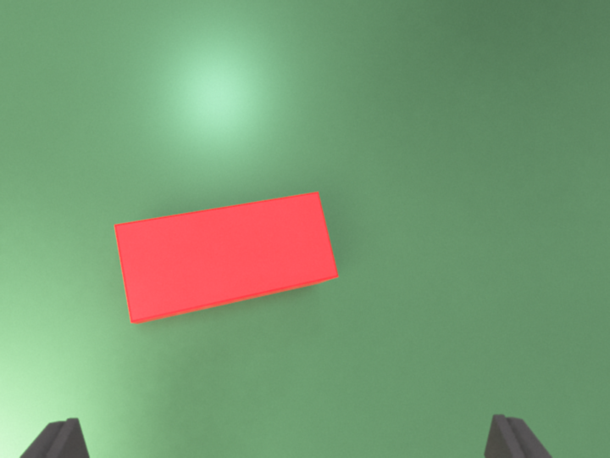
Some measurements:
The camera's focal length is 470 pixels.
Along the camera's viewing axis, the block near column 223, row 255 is 9.4 in out.
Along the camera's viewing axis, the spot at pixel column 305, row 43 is 12.7 in out.
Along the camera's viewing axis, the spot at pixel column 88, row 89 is 11.0 in out.
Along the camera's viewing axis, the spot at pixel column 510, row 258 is 13.0 in out.
